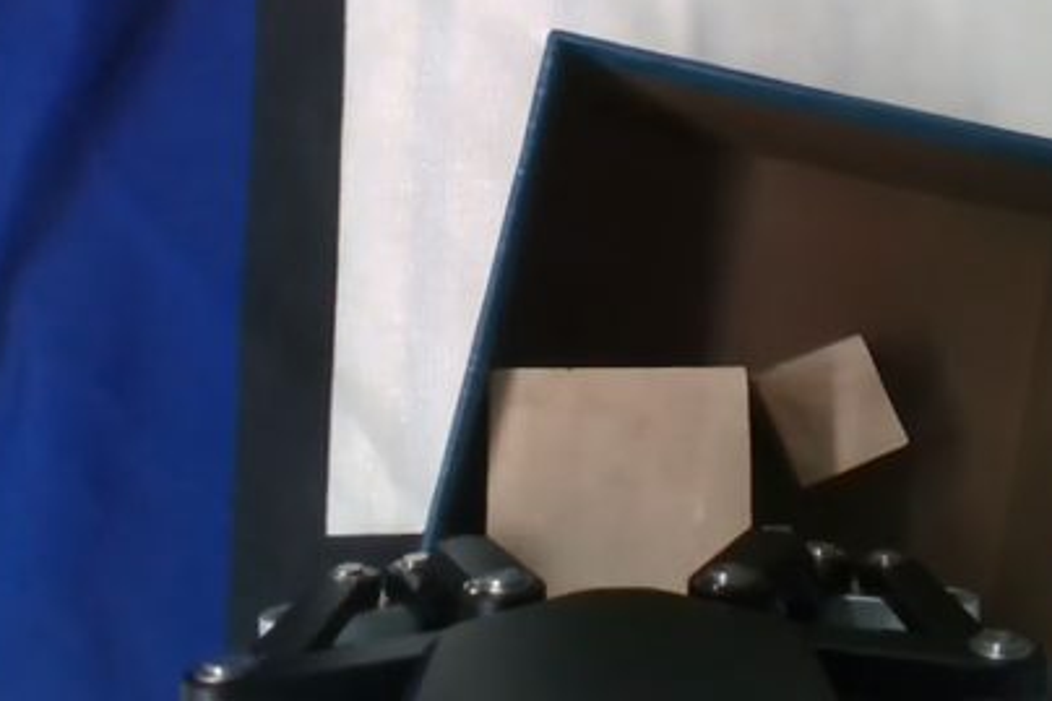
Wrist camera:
From this photo, how wide is the much smaller cube located at (834,410), in inches? -> approx. 1.2 inches
How far does the camera sit from the larger tan wooden cube located at (610,454), in inches? -> approx. 10.4 inches
